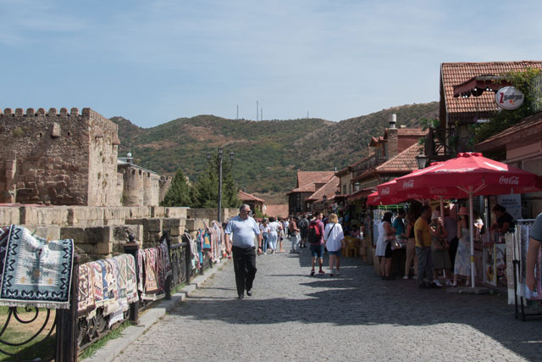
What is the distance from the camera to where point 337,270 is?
1617cm

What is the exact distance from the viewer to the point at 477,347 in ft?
21.0

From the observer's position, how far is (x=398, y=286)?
12406 mm

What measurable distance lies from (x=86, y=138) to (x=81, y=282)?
2756cm

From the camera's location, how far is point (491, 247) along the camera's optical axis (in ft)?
35.2

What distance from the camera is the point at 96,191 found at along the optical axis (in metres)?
32.2

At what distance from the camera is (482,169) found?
10008 mm

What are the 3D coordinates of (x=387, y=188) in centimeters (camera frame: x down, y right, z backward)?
(18, 269, -1308)

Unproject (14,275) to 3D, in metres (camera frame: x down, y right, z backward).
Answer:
(0.82, -2.24, -4.96)

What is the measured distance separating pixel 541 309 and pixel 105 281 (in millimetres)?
5942

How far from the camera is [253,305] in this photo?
991cm

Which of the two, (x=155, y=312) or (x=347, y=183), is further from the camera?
(x=347, y=183)

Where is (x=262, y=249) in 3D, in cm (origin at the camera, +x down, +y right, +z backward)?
(336, -39, -2780)

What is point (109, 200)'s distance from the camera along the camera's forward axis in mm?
33906

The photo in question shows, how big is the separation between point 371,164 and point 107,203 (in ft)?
67.3

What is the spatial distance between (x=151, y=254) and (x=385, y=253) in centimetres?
724

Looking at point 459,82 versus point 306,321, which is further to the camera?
point 459,82

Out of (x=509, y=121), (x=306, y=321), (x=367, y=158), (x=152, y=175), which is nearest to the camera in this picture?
(x=306, y=321)

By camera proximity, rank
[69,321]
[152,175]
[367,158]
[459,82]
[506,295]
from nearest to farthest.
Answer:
[69,321]
[506,295]
[459,82]
[367,158]
[152,175]

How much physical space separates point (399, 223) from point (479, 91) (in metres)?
5.91

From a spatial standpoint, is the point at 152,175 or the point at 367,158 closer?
the point at 367,158

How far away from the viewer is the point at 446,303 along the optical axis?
9.74 metres

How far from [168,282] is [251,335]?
2871 millimetres
